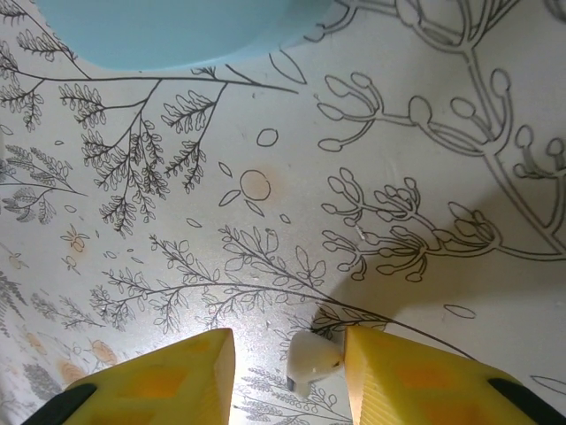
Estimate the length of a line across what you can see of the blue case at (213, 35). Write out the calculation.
Physical size ≈ 4.7 cm
Opposite edges: (57, 35), (304, 35)
Size in the image = 304 − 57 = 247 px
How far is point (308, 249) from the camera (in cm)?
9.3
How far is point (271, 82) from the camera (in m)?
0.078
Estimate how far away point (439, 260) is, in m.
0.079
